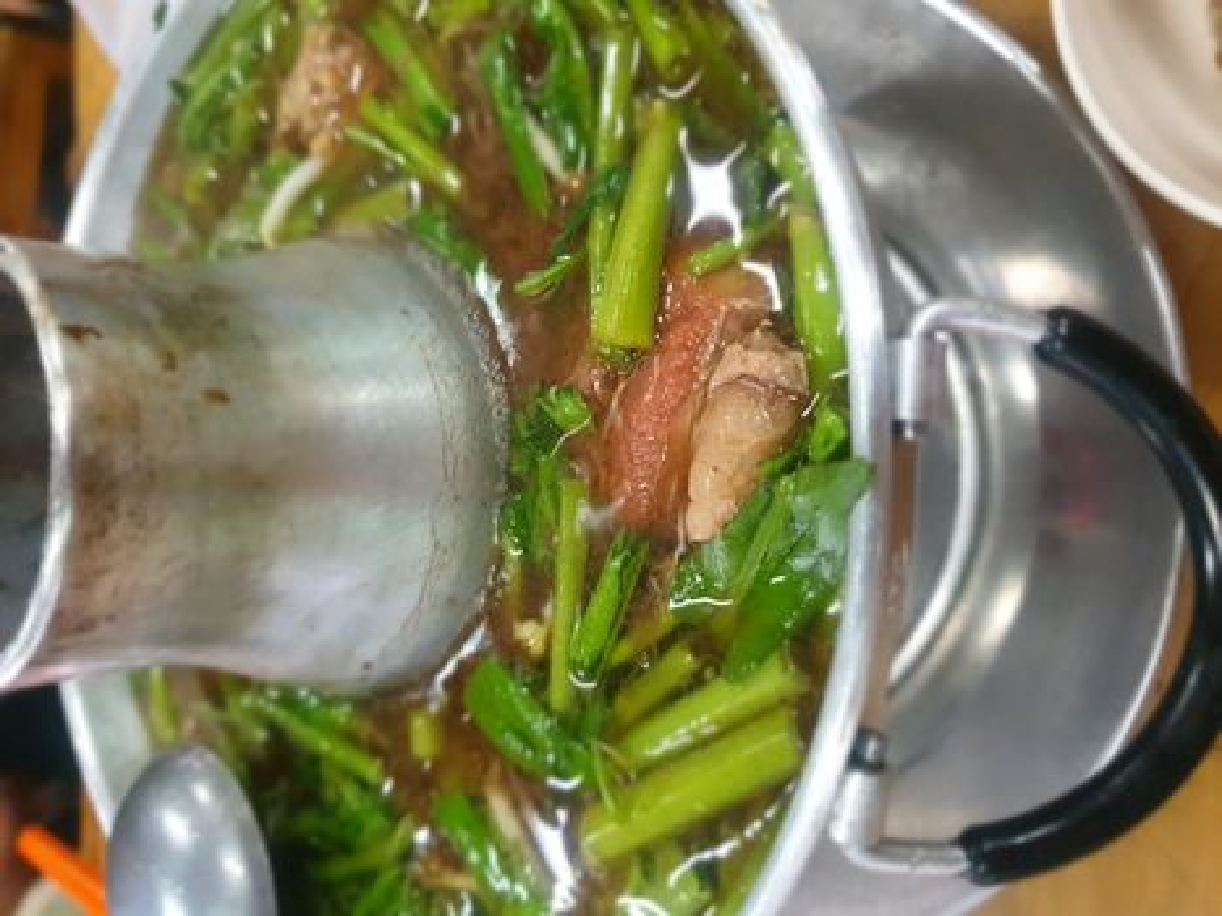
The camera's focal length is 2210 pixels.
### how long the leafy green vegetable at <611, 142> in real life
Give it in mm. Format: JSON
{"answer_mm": 65}

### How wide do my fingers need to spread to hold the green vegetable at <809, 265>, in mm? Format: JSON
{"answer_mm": 9}

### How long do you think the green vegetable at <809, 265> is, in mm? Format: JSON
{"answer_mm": 60}

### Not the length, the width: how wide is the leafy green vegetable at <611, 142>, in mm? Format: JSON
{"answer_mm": 8}

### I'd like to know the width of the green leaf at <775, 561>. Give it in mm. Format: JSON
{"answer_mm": 28}

